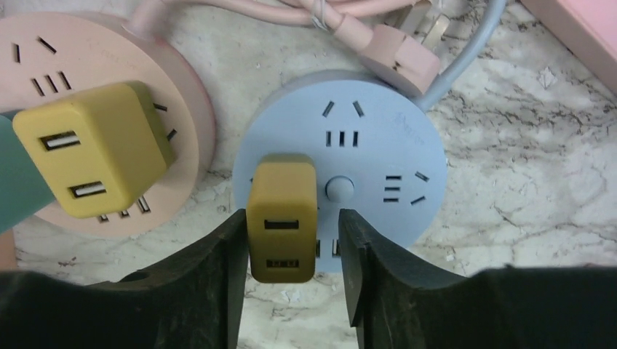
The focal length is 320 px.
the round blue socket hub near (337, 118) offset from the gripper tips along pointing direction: 3 cm.
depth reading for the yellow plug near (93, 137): 10 cm.
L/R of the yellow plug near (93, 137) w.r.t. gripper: Left.
